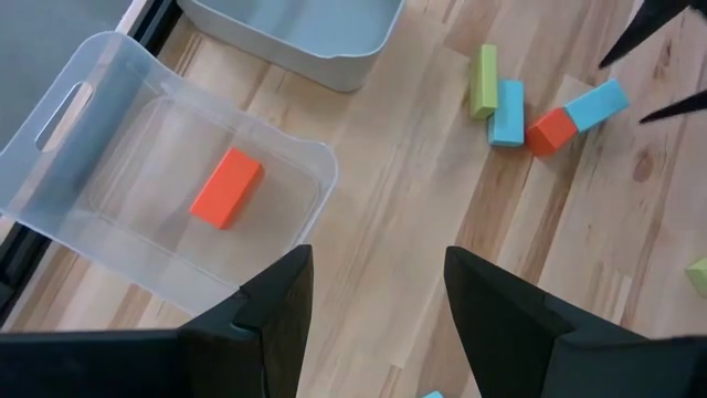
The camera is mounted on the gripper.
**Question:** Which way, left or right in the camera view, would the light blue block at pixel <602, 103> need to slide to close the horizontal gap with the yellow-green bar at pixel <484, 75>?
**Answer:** left

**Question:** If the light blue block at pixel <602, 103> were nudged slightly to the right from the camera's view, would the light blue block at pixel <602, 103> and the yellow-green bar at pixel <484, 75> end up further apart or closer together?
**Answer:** further apart

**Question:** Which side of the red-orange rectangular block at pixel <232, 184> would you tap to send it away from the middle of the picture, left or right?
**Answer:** right

